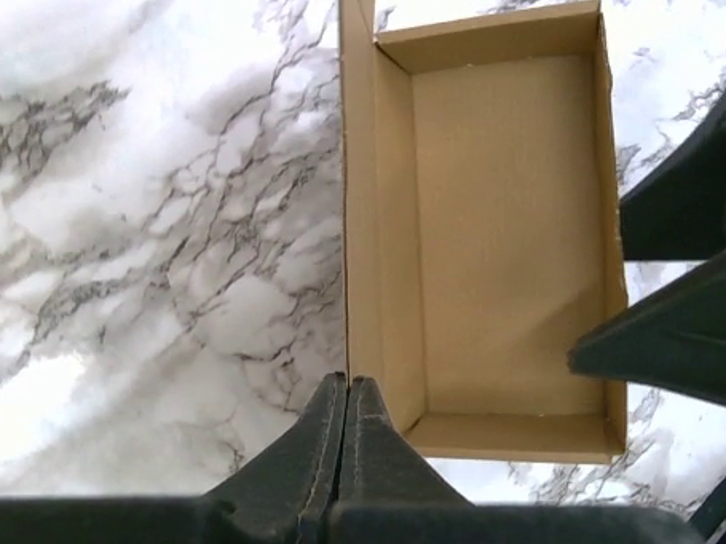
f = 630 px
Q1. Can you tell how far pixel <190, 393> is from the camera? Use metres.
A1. Approximately 0.286 metres.

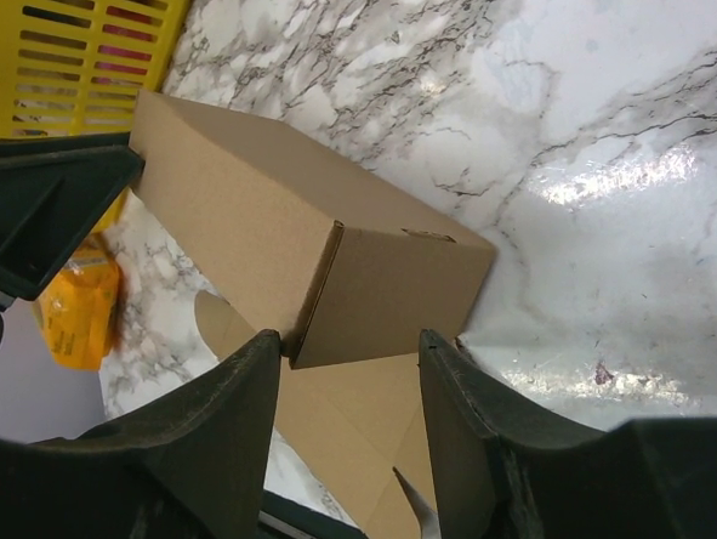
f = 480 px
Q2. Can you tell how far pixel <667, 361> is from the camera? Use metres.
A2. Approximately 0.164 metres.

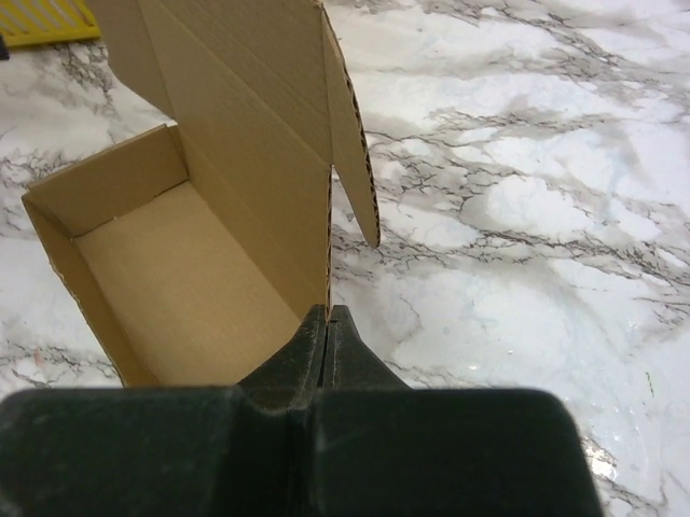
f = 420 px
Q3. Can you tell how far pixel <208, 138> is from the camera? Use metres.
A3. Approximately 0.224 metres.

